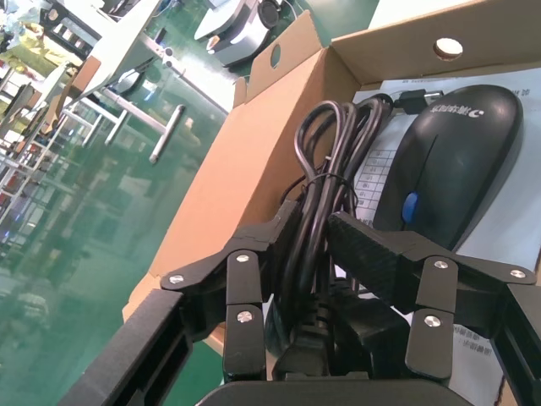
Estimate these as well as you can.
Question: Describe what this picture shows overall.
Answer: A black two-jawed gripper reaches into an open cardboard box that holds a bundled black cable, a black computer mouse and some printed white material. Beyond the box is a room with a shiny green floor, where tables and metal frames can be seen. The view is tilted, so the background furniture appears at an angle.

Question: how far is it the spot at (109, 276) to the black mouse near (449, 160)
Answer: 8.7 feet.

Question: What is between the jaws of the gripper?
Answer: A bundle of black cable is between the gripper's jaws.

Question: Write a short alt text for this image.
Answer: A black robotic gripper at an open cardboard box containing computer accessories, in a room with a green floor.

